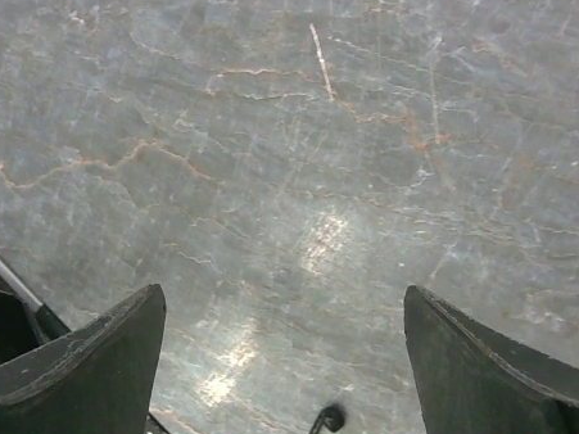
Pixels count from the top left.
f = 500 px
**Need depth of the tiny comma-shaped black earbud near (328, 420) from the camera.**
Approx. 13.9 inches

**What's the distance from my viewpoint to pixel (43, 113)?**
Approx. 19.0 inches

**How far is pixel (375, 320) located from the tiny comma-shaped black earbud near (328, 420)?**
Approx. 3.1 inches

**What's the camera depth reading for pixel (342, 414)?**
Approx. 14.1 inches

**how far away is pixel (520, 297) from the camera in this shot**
Approx. 13.2 inches

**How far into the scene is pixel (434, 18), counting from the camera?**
Approx. 15.0 inches

